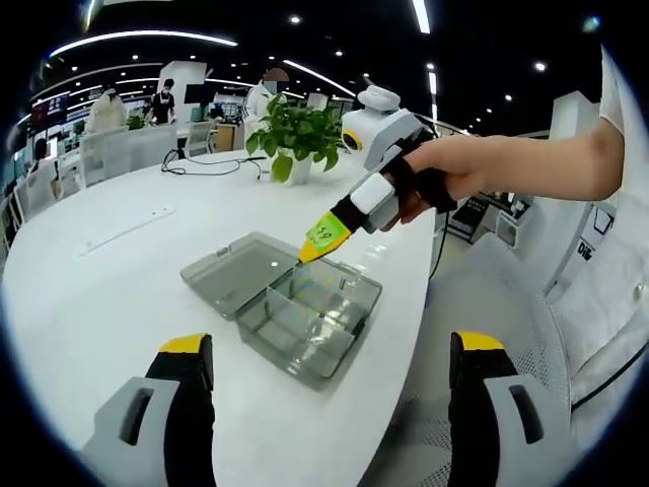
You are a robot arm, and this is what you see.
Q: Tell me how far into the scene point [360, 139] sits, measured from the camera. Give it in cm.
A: 19.4 cm
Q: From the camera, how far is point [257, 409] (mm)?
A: 149 mm
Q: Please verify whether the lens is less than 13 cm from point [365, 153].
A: no
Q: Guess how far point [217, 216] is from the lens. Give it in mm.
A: 438 mm
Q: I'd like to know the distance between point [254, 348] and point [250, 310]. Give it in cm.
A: 4.4 cm
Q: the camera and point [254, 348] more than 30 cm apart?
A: no
